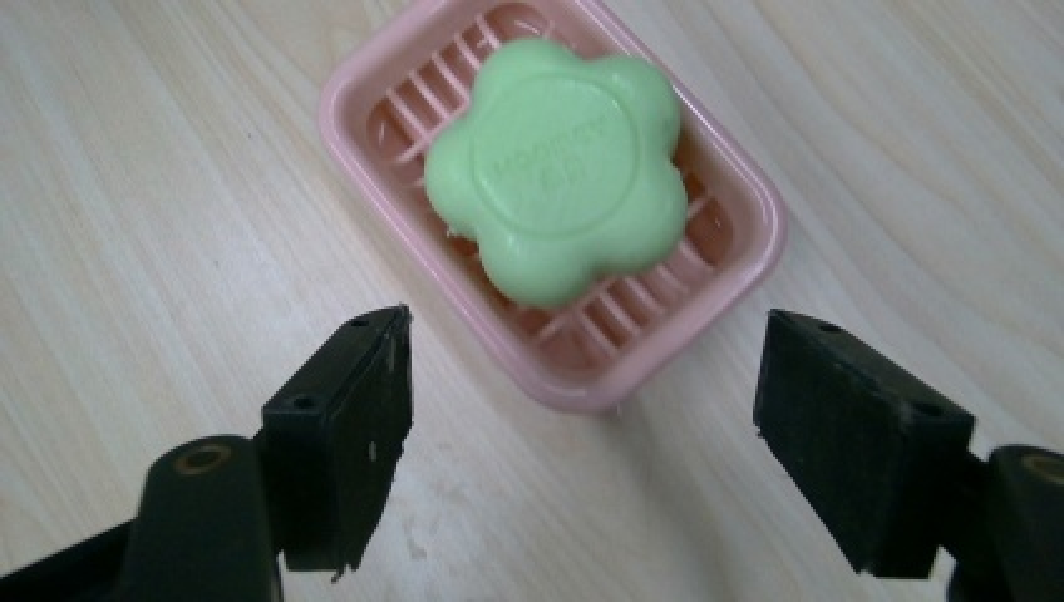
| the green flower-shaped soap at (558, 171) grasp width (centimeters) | 6.2 |
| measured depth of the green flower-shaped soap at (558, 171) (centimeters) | 12.5 |
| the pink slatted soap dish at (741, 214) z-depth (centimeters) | 14.8 |
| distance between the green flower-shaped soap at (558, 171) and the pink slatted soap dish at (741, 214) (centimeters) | 5.6 |
